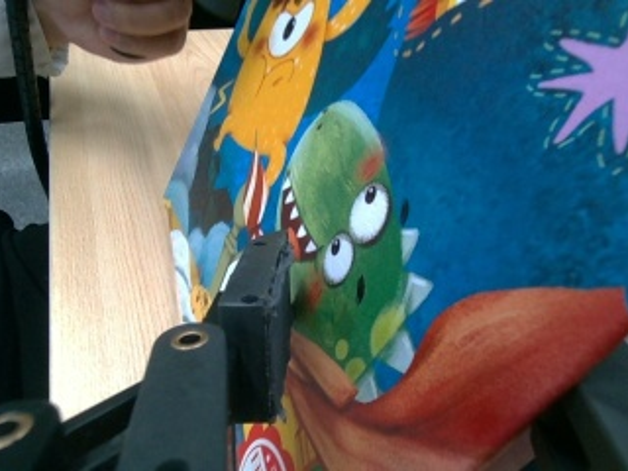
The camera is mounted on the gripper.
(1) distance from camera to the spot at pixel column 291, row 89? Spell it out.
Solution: Thirteen centimetres
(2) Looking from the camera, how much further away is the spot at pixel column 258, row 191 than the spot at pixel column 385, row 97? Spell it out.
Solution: Six centimetres
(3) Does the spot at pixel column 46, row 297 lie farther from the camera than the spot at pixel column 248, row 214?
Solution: Yes
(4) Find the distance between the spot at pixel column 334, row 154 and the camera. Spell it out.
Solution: Ten centimetres
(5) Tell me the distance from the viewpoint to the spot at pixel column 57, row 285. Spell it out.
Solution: Twenty-one centimetres
